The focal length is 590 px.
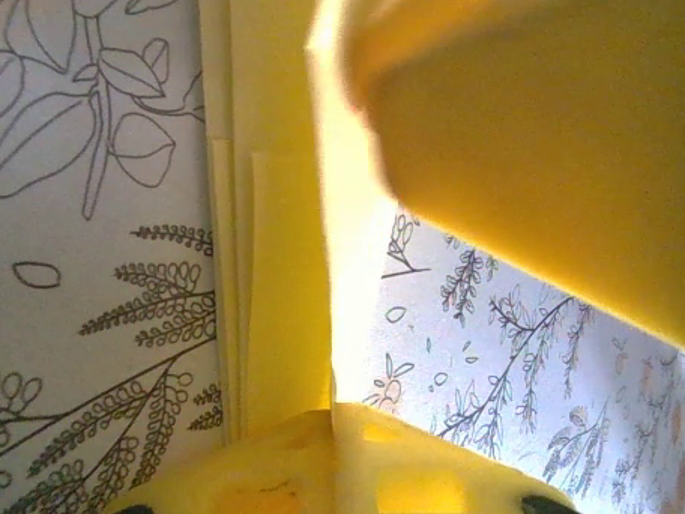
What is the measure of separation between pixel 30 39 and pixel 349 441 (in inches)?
2.47

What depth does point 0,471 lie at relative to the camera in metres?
0.07

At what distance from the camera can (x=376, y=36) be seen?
8.2cm

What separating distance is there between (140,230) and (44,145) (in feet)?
0.05

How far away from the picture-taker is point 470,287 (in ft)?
0.47

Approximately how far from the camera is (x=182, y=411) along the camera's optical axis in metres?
0.08

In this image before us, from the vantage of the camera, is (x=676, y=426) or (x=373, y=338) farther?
(x=676, y=426)

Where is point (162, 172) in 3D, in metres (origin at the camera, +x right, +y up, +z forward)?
(-0.024, 0.012, 0.078)

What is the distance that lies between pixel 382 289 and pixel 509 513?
0.190 feet

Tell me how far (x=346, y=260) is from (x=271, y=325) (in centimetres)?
1.7

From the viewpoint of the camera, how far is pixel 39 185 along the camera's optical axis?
0.216 ft

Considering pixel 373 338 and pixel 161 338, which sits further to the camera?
pixel 373 338

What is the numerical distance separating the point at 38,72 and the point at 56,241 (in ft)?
0.06

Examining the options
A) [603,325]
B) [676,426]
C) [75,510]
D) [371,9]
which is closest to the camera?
[75,510]

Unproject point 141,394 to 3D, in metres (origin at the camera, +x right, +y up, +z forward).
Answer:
(-0.026, -0.018, 0.077)

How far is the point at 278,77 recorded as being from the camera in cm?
8.6

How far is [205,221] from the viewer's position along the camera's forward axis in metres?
0.08

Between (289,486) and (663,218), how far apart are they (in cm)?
5.2

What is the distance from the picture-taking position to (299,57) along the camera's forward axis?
86 mm

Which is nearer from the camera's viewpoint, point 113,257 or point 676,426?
point 113,257

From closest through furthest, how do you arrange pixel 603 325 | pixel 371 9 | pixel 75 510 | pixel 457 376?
pixel 75 510, pixel 371 9, pixel 457 376, pixel 603 325

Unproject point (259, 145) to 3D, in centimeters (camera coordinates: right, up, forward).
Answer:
(-1.3, 1.7, 8.7)

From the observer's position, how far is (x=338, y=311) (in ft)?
0.33
